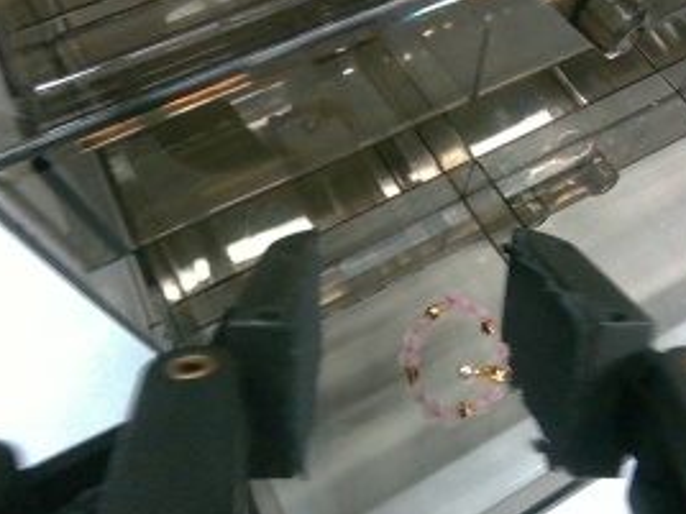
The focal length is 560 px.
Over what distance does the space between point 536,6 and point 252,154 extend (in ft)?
0.184

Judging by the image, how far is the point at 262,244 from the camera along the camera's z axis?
174 mm

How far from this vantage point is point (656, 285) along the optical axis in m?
0.167

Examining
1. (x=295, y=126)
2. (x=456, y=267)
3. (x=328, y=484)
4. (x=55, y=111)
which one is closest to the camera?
(x=55, y=111)

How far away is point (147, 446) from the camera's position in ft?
0.193

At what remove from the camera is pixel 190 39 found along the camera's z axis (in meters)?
0.079

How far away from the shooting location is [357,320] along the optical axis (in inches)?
6.57

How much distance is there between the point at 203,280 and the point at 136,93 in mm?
99

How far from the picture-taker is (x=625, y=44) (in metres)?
0.098

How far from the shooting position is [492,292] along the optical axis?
6.64 inches

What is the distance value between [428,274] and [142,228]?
97mm

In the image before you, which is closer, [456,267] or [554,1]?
[554,1]

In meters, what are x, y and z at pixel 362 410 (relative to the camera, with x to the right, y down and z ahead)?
(0.006, 0.043, 0.157)

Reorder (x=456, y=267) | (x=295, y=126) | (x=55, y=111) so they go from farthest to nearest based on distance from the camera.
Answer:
(x=456, y=267) → (x=295, y=126) → (x=55, y=111)

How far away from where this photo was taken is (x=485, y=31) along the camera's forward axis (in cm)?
9.6

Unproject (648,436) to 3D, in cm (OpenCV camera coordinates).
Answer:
(3.8, 2.2, 6.8)

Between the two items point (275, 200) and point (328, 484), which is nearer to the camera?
point (328, 484)

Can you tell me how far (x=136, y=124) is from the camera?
7.7 cm

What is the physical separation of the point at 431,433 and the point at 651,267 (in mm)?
87

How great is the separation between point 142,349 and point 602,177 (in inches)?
5.93

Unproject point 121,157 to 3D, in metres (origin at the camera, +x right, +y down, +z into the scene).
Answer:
(-0.032, -0.015, 0.082)

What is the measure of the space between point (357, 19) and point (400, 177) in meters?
0.100

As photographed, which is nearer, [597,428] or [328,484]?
[597,428]
